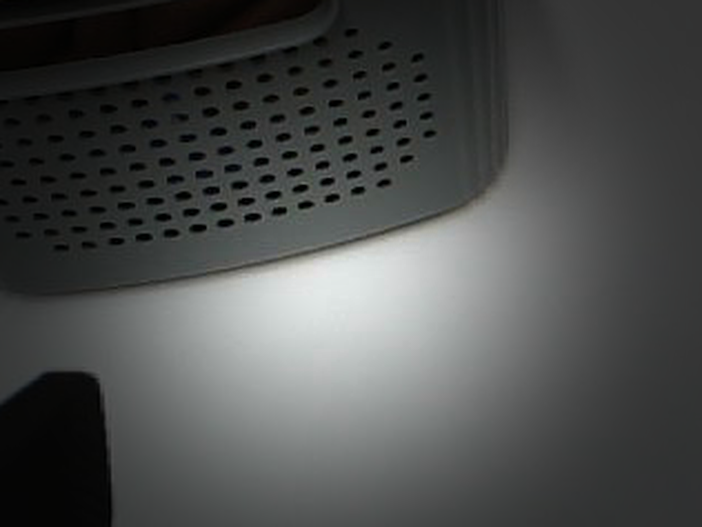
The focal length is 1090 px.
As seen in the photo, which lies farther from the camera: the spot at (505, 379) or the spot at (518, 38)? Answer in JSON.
{"result": "spot at (518, 38)"}

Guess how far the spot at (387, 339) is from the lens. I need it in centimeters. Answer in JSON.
{"result_cm": 43.0}

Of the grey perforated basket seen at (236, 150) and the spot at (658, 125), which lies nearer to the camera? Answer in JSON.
{"result": "grey perforated basket seen at (236, 150)"}

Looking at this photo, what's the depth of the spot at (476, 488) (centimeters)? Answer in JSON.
{"result_cm": 38.9}

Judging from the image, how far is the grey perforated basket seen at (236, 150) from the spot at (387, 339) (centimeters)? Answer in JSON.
{"result_cm": 9.7}

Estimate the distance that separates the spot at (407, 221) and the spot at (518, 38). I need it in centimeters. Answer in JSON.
{"result_cm": 12.4}

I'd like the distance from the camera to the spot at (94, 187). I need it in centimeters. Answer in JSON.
{"result_cm": 40.2}

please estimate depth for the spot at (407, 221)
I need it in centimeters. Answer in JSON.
{"result_cm": 44.9}

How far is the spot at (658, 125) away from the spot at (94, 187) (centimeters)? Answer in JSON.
{"result_cm": 23.7}

